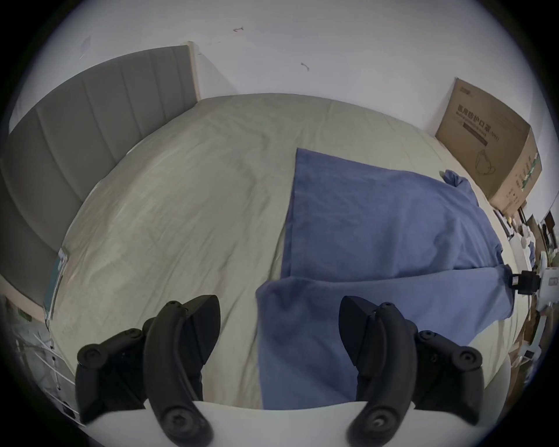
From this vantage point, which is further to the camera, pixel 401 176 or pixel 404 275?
pixel 401 176

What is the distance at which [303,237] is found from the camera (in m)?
0.190

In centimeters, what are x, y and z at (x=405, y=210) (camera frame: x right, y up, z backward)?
(20.9, 2.3, -22.5)

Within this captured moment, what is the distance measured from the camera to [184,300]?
0.140 m

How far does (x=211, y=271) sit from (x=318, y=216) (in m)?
0.145

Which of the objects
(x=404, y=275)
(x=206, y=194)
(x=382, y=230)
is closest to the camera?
(x=404, y=275)

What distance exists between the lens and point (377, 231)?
0.199m

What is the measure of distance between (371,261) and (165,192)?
319mm

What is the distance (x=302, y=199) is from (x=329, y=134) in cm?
25.6

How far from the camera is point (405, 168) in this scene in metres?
0.307

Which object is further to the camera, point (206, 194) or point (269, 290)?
point (206, 194)

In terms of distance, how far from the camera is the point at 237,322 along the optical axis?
134mm

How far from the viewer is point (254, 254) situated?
0.175m

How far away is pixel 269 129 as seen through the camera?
364 millimetres

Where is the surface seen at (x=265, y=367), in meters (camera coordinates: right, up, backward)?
(-0.013, -0.126, -0.109)

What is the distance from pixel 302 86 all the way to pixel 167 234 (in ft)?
2.947

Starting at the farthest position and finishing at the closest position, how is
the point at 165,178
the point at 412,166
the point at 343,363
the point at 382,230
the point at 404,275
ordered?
the point at 412,166 > the point at 165,178 > the point at 382,230 > the point at 404,275 > the point at 343,363

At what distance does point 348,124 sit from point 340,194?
35.2 centimetres

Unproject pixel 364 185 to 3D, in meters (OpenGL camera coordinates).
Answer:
(0.143, 0.066, -0.253)

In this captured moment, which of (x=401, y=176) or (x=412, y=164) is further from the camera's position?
(x=412, y=164)

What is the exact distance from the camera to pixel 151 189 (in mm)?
235

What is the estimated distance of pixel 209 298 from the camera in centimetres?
9.7

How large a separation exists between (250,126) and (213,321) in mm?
426
